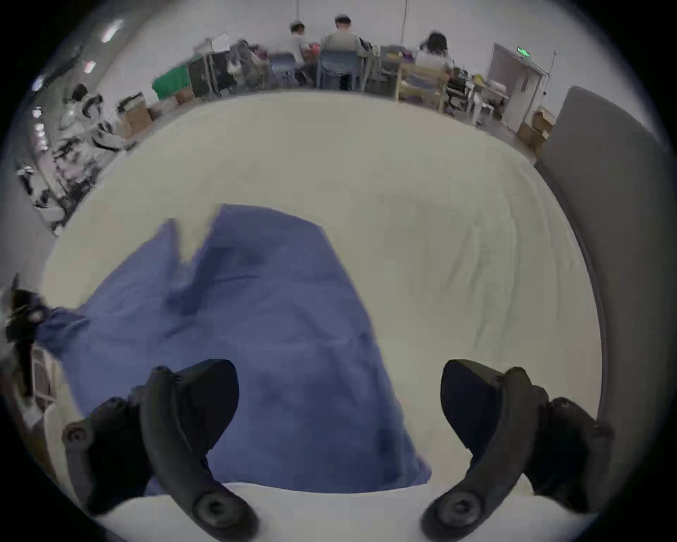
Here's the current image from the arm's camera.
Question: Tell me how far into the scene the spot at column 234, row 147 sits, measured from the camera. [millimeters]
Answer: 335 mm

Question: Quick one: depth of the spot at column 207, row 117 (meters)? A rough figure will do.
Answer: 0.49 m

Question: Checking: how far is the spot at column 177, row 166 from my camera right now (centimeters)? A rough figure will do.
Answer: 31 cm

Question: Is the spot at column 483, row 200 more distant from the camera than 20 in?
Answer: no

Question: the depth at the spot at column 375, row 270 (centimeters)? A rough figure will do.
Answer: 22 cm

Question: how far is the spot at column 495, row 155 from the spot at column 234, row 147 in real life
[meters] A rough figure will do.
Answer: 0.74 m

